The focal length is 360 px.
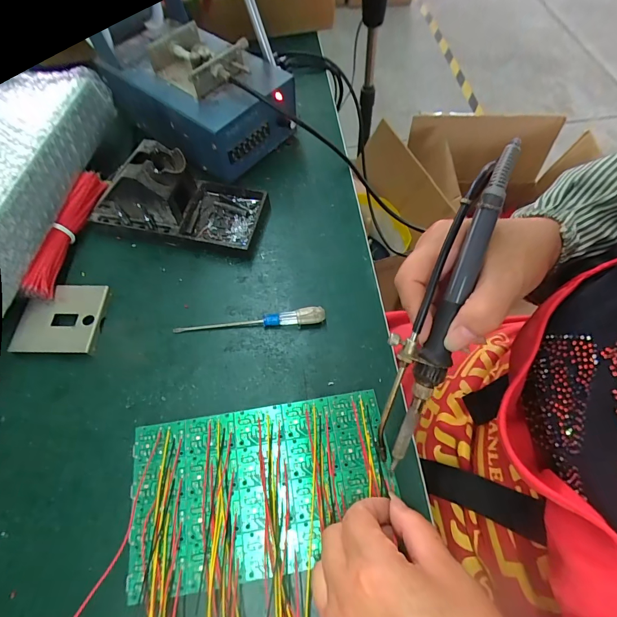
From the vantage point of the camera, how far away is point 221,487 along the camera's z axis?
0.241 metres

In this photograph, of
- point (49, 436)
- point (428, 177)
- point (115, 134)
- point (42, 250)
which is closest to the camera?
point (49, 436)

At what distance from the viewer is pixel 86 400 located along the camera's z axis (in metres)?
0.284

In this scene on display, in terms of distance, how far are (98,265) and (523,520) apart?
15.49 inches

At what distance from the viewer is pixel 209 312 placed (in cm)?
31.7

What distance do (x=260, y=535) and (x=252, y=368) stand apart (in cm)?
11.7

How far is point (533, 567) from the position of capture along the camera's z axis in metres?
0.218

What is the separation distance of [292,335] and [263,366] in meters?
0.036

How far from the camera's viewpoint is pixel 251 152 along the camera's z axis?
0.379 metres

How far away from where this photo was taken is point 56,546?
0.784ft

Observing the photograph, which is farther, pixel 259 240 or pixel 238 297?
pixel 259 240

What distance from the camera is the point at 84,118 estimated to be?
350 mm

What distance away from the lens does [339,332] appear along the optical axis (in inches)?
12.17

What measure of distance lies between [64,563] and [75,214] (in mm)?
282

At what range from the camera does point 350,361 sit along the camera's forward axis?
29.7 cm

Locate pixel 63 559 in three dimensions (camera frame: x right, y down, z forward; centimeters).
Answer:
(-16.0, 16.4, 23.5)

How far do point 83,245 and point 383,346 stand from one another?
0.984 feet

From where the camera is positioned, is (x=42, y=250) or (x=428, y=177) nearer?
(x=42, y=250)

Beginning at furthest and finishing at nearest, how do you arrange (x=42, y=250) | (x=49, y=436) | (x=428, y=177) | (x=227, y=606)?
(x=428, y=177) → (x=42, y=250) → (x=49, y=436) → (x=227, y=606)

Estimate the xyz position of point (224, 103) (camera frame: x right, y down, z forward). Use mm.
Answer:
(-82, -200, 353)

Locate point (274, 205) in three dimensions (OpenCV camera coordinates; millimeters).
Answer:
(-35, -107, 376)

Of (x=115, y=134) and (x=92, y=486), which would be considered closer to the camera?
(x=92, y=486)

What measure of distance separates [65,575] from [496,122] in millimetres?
1251
